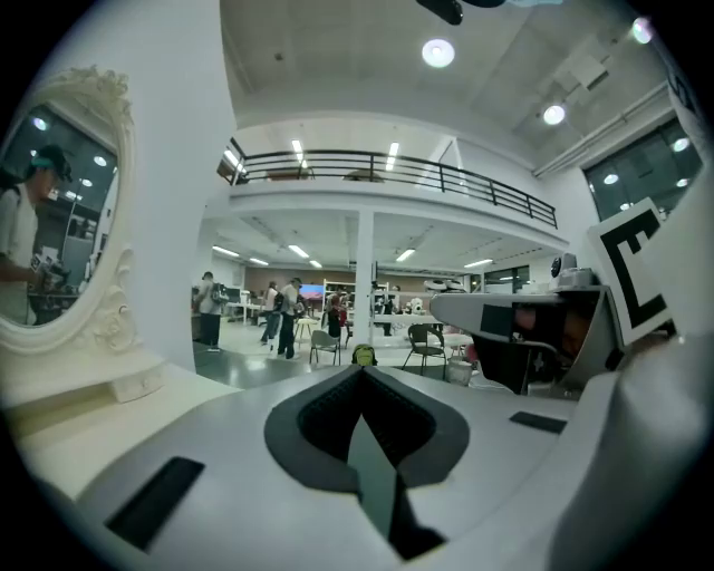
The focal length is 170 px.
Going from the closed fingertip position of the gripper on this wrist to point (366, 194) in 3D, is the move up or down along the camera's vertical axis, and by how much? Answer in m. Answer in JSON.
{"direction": "up", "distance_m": 1.394}

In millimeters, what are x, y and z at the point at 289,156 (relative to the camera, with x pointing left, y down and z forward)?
(1331, -2426, 2691)

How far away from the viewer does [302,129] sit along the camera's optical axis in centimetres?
329.3

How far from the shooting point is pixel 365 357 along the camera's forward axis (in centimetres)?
200.7

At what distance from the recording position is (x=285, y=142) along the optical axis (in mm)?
3565

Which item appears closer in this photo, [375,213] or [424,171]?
[375,213]

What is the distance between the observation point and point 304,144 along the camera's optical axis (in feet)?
12.201

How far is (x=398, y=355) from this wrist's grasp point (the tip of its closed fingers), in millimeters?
2996

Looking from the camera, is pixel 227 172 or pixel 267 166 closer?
pixel 227 172

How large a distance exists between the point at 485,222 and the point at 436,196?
44.84 inches

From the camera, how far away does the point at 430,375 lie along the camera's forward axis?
2.032 meters

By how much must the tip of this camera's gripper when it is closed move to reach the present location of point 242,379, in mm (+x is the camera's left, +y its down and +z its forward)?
(1400, 1128, 1520)

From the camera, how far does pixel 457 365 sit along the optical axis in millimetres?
1764

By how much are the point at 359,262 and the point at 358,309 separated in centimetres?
66.7

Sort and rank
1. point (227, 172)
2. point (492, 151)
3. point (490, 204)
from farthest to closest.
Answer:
1. point (492, 151)
2. point (490, 204)
3. point (227, 172)

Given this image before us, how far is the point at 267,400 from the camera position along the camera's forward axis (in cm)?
6.2

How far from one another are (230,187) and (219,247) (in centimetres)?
239.4

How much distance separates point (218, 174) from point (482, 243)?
5.333 metres

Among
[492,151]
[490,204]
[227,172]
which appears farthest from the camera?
[492,151]

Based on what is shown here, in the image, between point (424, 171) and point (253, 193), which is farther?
point (424, 171)

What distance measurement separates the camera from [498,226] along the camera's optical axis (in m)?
2.648

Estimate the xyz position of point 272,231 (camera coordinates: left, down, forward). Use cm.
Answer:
(210.4, -124.4, 380.3)

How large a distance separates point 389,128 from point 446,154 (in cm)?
159.2

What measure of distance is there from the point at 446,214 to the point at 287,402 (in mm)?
3141

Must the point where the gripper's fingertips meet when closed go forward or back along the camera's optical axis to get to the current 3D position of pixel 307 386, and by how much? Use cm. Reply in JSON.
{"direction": "back", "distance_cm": 3.3}

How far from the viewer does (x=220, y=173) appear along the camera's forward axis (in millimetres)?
2044

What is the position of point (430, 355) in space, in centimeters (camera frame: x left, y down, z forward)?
(-93.9, 96.4, 201.4)
